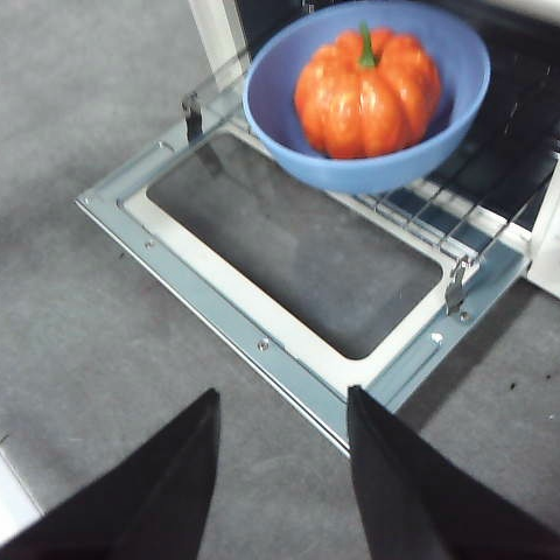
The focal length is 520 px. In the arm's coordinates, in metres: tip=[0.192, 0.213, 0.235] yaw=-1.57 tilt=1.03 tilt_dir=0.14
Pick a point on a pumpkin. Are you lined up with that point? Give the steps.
Pumpkin: at (368, 92)
Where the gripper would land if it went straight down: (361, 558)
Gap right in the picture ≈ 0.032 m
Gap up in the picture ≈ 0.198 m
Picture right, in the arm's axes = (cos(yaw), sin(yaw)) = (cos(-1.57), sin(-1.57)) = (0.001, -1.000)
Picture up, in the arm's axes = (-sin(yaw), cos(yaw)) = (1.000, 0.001)
Move = gap right × picture right + gap up × picture up = 0.032 × (0.001, -1.000) + 0.198 × (1.000, 0.001) = (0.198, -0.032) m
New position = tip + move = (0.192, 0.213) + (0.198, -0.032) = (0.390, 0.181) m
Length of the move = √(0.198² + (-0.032)²) = 0.201 m
Lined up (within 0.02 m)? 0.201 ≥ 0.02, so no
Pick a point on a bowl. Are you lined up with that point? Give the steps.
Bowl: at (457, 69)
Where the gripper would land if it went straight down: (361, 558)
Gap right in the picture ≈ 0.083 m
Gap up in the picture ≈ 0.218 m
Picture right, in the arm's axes = (cos(yaw), sin(yaw)) = (cos(-1.57), sin(-1.57)) = (0.001, -1.000)
Picture up, in the arm's axes = (-sin(yaw), cos(yaw)) = (1.000, 0.001)
Move = gap right × picture right + gap up × picture up = 0.083 × (0.001, -1.000) + 0.218 × (1.000, 0.001) = (0.218, -0.083) m
New position = tip + move = (0.192, 0.213) + (0.218, -0.083) = (0.410, 0.130) m
Length of the move = √(0.218² + (-0.083)²) = 0.233 m
Lined up (within 0.02 m)? 0.233 ≥ 0.02, so no
